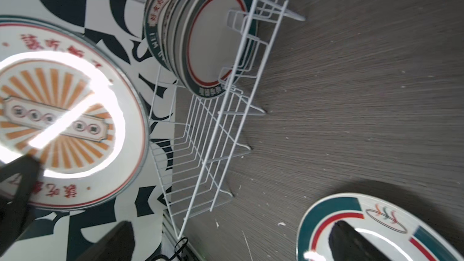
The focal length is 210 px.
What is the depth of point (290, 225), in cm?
31.0
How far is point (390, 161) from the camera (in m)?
0.213
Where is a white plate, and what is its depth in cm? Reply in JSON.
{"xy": [29, 71], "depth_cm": 18.4}
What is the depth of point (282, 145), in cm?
33.1
